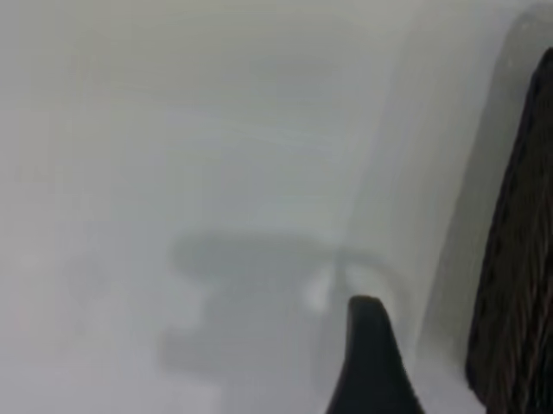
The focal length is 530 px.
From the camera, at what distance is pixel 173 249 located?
35.7 cm

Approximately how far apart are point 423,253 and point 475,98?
0.117m

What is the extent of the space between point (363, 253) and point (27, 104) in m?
0.254

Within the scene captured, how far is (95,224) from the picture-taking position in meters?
0.359

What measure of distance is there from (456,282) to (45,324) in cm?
27.3

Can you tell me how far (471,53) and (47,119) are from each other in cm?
30.1

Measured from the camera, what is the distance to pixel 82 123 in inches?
14.57

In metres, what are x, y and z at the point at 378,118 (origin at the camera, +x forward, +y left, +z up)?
(0.374, -0.068, 0.067)

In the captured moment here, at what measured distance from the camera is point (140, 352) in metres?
0.347

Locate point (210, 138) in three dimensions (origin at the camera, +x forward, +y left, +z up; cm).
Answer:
(37.0, 5.0, 5.3)

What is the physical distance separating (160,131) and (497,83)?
240 mm

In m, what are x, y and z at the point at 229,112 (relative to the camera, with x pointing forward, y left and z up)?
(0.373, 0.037, 0.071)

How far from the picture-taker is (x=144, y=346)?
347 millimetres

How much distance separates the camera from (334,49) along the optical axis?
380 millimetres

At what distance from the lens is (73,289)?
352mm

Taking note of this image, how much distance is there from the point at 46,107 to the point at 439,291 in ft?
0.976

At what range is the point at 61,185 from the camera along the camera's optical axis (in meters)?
0.363

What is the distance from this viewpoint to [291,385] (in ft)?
1.132
